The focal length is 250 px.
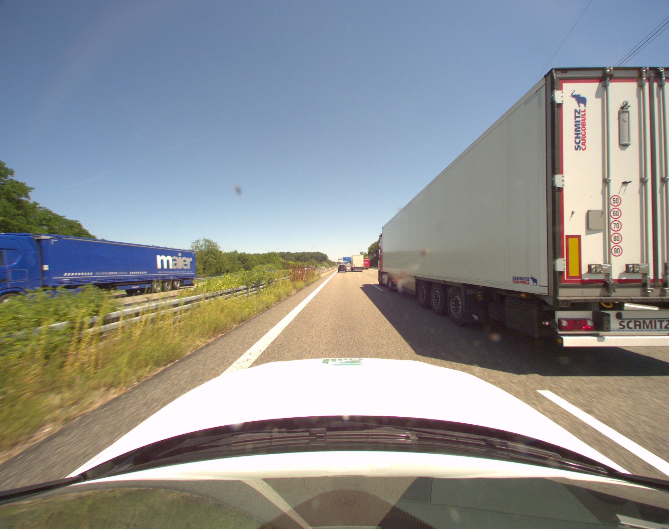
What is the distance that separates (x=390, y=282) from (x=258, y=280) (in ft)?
23.4

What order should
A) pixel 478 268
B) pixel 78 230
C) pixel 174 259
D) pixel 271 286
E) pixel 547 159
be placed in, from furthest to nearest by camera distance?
pixel 78 230
pixel 174 259
pixel 271 286
pixel 478 268
pixel 547 159

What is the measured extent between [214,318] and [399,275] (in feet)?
31.0

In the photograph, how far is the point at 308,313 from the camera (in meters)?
7.95

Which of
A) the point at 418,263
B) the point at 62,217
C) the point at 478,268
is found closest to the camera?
the point at 478,268

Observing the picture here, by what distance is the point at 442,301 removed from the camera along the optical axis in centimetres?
723

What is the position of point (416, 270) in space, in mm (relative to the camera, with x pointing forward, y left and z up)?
(9063, -2807, -275)

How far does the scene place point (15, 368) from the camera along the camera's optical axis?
289 centimetres

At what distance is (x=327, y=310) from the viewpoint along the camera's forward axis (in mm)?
8419

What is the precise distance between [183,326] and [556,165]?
719 centimetres

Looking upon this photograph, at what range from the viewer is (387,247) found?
1507 centimetres

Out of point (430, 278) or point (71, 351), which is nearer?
point (71, 351)

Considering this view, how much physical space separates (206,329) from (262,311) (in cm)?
287

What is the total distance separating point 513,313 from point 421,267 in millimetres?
4050

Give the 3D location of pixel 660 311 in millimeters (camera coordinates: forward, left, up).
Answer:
(3477, -4461, -659)

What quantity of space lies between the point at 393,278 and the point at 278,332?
29.5 ft

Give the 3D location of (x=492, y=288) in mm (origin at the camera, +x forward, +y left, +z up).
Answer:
(4564, -2789, -454)

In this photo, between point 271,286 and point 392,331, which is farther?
point 271,286

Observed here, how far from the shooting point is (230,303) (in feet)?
24.3

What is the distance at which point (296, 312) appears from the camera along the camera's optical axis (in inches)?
324

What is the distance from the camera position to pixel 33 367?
2706 mm

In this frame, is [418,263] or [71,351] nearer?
[71,351]

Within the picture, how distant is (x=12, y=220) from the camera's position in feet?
142
